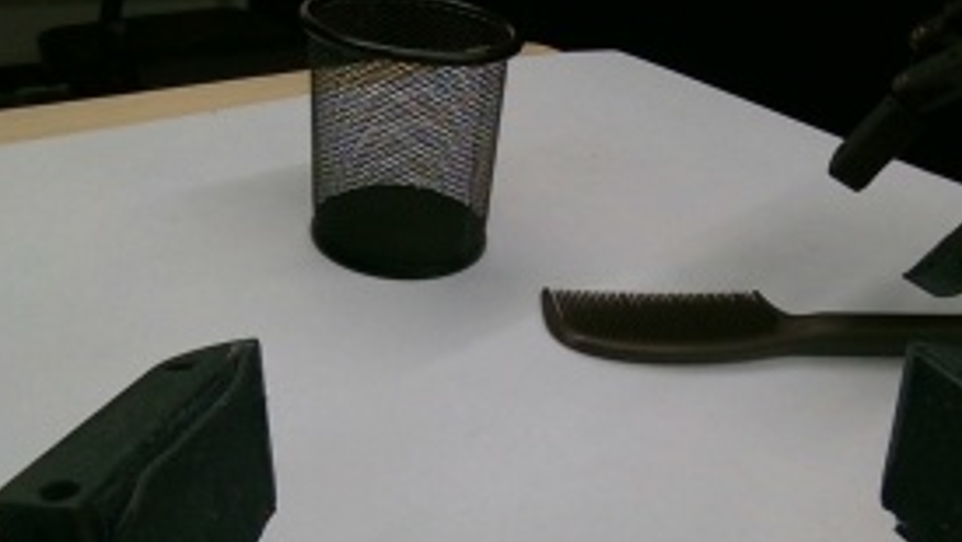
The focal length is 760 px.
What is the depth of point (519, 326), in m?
0.325
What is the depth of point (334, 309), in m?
0.314
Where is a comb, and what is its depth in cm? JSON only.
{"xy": [610, 323], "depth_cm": 32.6}
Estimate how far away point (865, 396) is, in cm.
32.5
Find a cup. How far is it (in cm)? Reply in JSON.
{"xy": [400, 75], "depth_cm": 28.1}
